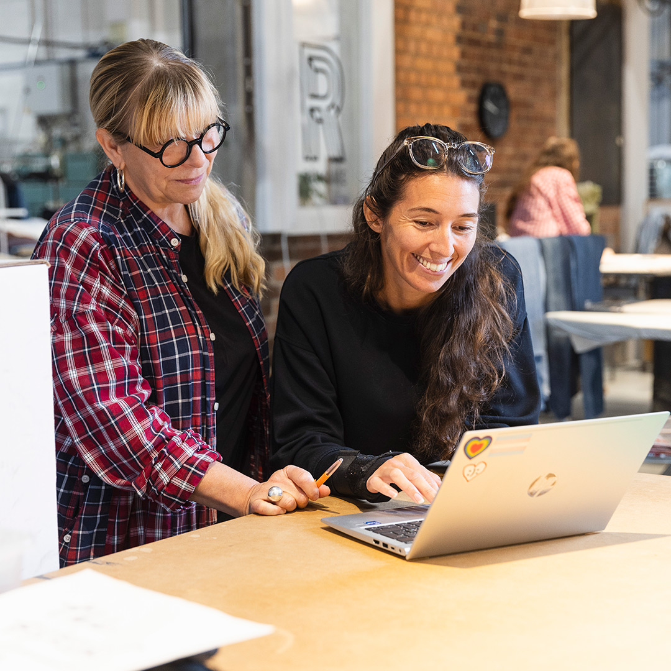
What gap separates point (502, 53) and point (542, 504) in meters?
5.98

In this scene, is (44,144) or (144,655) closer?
(144,655)

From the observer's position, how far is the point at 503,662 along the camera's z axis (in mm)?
856

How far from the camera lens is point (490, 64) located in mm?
6398

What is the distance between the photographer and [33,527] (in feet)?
3.53

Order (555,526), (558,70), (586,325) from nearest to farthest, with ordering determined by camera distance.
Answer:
(555,526)
(586,325)
(558,70)

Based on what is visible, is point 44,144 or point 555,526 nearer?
point 555,526

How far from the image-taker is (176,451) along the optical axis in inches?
57.0

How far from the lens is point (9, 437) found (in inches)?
40.8

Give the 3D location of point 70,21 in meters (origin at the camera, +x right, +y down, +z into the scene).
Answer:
(-1.82, -2.15, 6.12)

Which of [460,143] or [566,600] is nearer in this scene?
[566,600]

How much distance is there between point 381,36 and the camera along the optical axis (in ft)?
16.8

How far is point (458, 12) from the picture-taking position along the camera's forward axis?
599 centimetres

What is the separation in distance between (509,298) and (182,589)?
38.5 inches

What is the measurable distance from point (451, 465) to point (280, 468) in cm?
60

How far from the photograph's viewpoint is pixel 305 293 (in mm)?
1718

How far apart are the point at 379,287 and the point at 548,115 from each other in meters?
6.06

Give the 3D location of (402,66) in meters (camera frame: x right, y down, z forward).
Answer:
(0.41, -1.65, 5.48)

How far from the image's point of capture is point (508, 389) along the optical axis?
1710 millimetres

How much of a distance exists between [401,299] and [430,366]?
16 cm

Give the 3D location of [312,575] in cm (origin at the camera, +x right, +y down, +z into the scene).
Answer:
(-3, 29, 108)

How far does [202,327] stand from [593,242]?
3.67 metres

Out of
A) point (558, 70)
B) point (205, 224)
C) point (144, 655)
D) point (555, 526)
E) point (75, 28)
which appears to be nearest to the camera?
point (144, 655)
